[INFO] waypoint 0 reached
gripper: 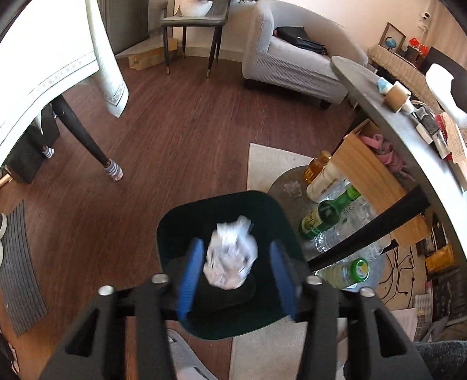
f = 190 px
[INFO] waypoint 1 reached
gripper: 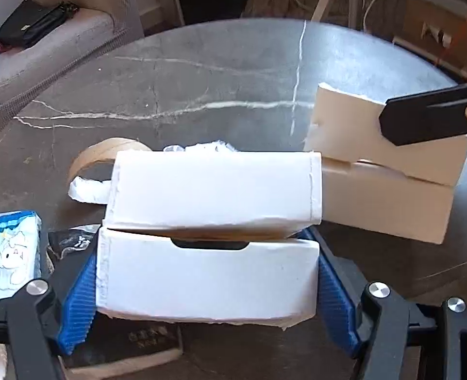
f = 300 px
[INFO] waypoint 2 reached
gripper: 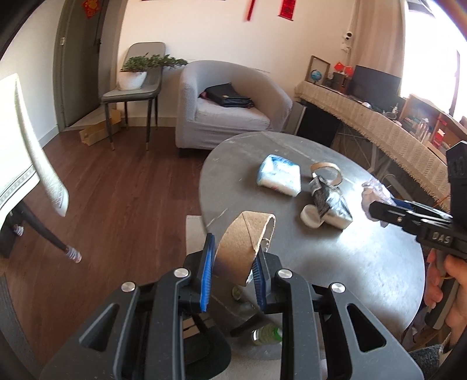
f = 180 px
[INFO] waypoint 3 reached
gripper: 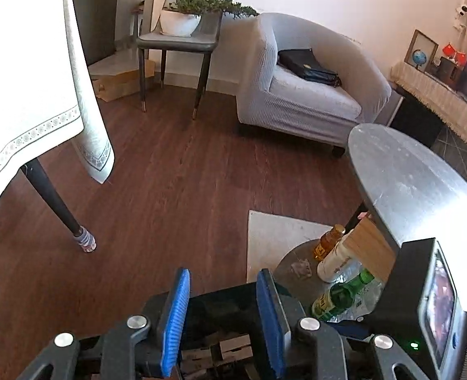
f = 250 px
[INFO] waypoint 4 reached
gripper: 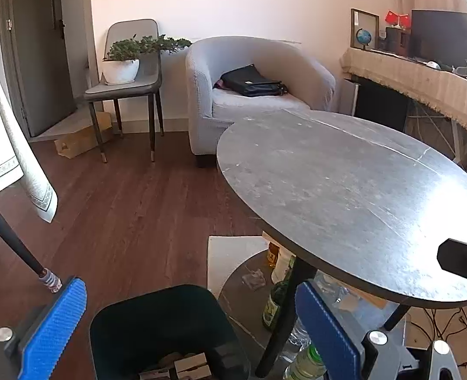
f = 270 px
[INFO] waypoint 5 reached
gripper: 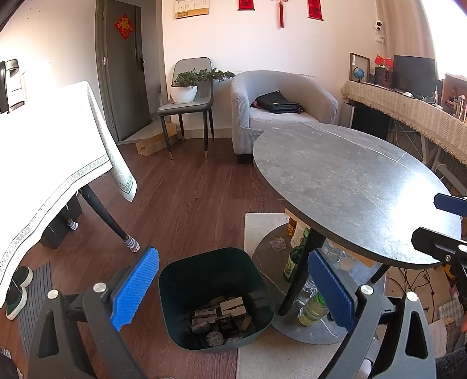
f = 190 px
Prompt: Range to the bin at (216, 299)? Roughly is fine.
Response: approximately 56 centimetres

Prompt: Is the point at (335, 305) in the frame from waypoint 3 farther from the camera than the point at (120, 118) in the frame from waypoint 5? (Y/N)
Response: N

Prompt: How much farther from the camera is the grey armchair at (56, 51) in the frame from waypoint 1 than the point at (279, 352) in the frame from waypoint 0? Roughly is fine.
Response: 35 centimetres

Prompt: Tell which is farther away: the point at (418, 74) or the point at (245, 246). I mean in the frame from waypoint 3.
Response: the point at (418, 74)

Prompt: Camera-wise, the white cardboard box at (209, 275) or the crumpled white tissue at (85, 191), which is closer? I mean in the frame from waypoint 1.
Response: the white cardboard box

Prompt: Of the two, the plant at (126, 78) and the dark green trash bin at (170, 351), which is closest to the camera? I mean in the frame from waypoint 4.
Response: the dark green trash bin

